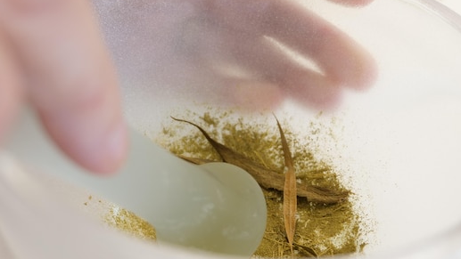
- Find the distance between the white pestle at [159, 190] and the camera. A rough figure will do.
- 23 cm
